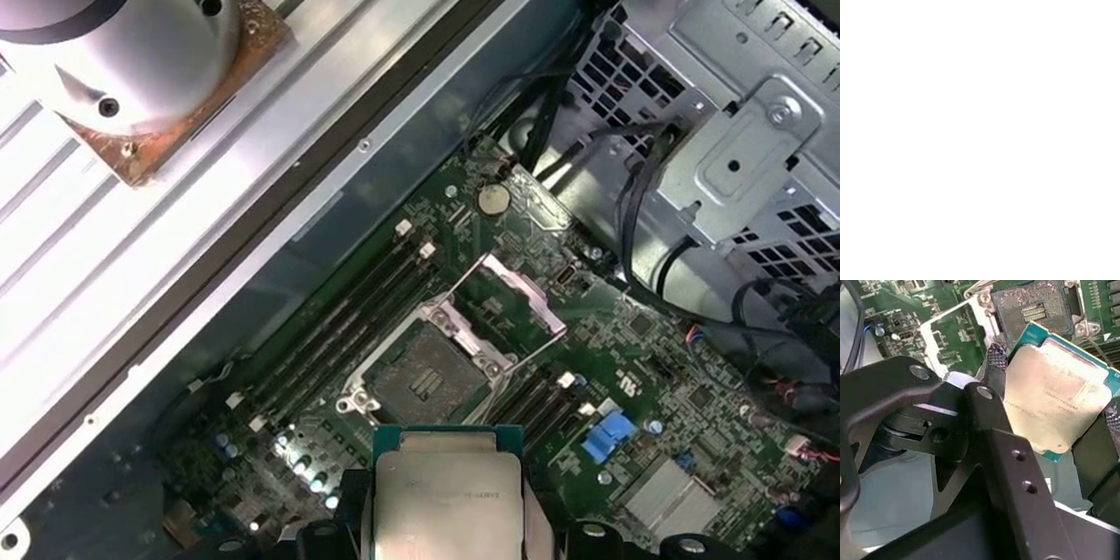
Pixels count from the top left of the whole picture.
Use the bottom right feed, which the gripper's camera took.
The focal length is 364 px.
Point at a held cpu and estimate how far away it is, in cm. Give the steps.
Location: (1064, 390)
Opposite edges: (1006, 367), (1093, 421)
Span in the image = √((1093 − 1006)² + (421 − 367)²) = 102 px
Real span ≈ 4.2 cm
Depth = focal length × real span ÷ span in the image = 364 × 4.2 ÷ 102 = 15.0 cm
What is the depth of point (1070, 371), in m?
0.136
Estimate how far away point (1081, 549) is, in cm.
8.0
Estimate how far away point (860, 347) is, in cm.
28.5
